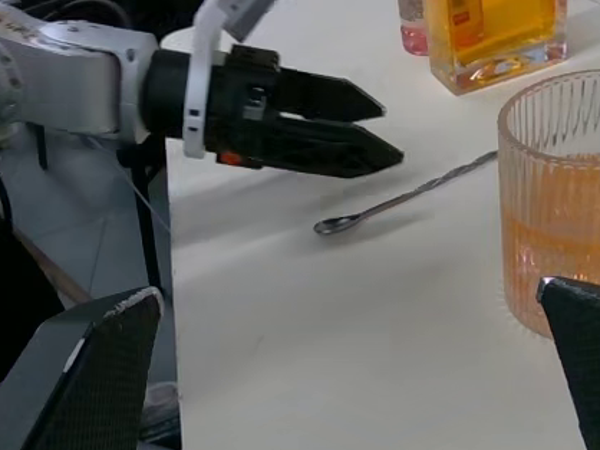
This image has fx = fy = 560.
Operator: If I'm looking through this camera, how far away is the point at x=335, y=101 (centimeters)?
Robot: 35.0 cm
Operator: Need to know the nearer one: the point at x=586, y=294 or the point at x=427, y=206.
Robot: the point at x=586, y=294
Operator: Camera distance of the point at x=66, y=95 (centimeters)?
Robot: 28.8 cm
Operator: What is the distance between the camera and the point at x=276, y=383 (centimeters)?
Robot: 26.2 cm
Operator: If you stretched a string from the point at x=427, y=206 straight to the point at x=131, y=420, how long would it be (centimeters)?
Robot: 27.5 cm
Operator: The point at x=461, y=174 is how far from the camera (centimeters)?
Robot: 35.1 cm
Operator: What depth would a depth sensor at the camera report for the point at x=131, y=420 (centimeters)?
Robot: 8.2 cm
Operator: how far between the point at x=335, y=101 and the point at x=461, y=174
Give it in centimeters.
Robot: 9.0 cm
